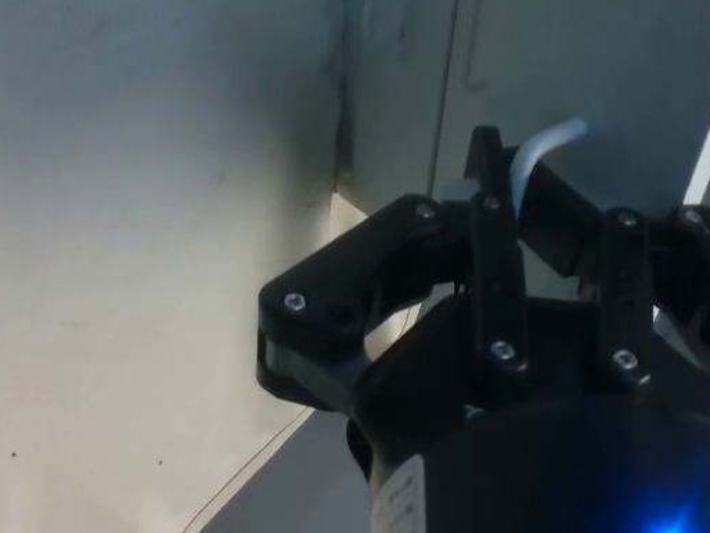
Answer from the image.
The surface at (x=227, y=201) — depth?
approx. 0.566 metres

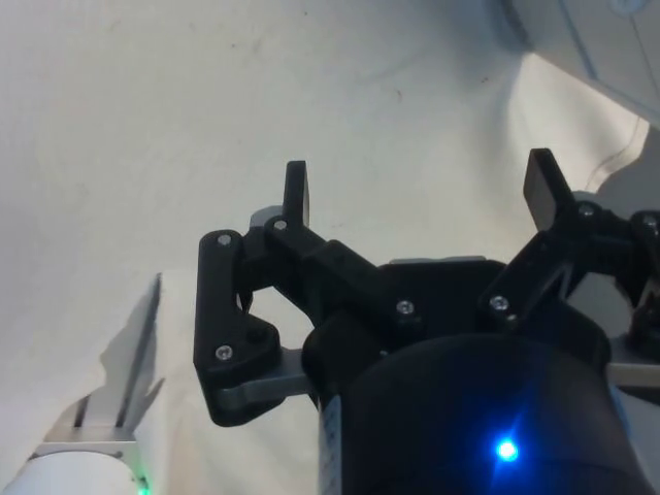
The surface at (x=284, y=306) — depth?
approx. 0.632 metres

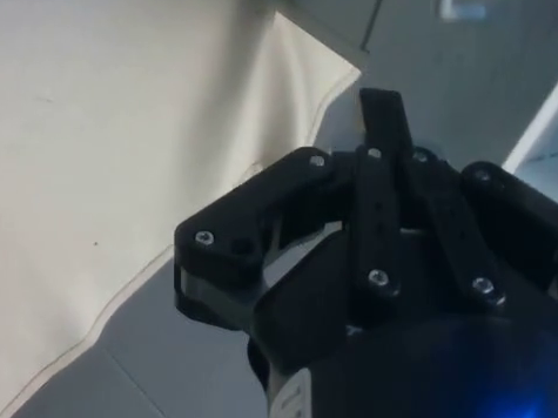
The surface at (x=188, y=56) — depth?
approx. 0.549 metres

